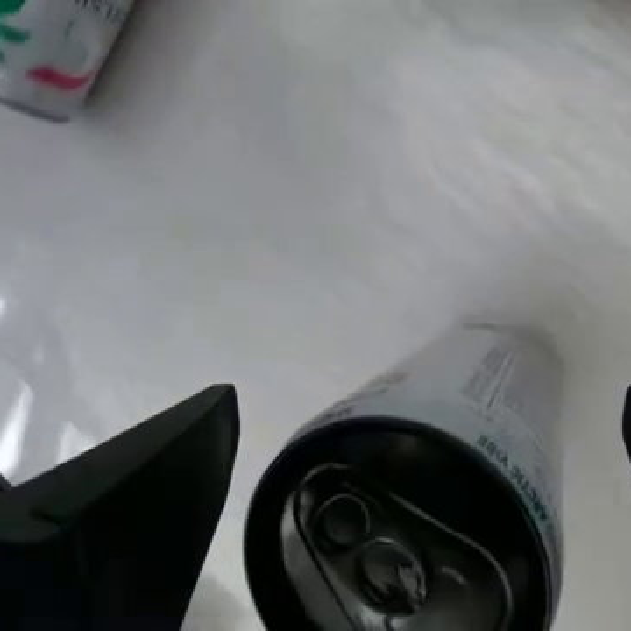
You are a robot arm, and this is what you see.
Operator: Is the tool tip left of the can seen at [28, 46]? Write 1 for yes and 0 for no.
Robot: 0
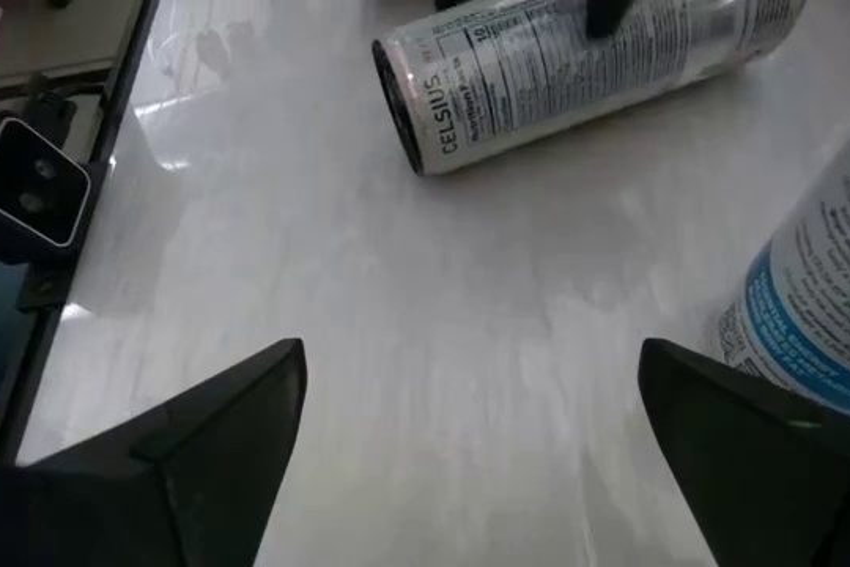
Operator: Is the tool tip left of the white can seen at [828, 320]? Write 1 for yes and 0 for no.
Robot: 1
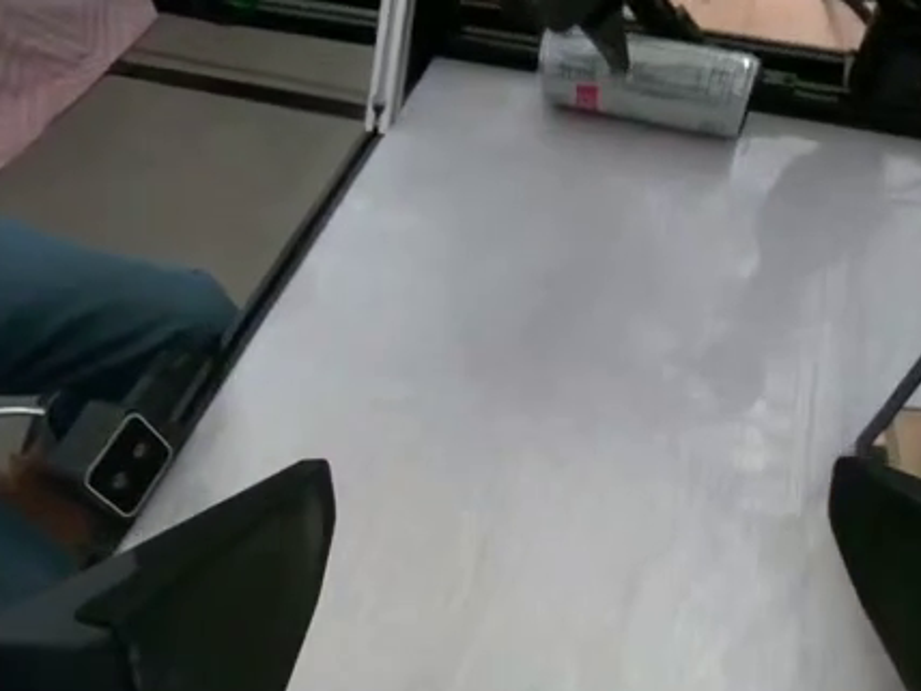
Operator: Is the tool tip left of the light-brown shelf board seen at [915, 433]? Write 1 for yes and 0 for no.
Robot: 1
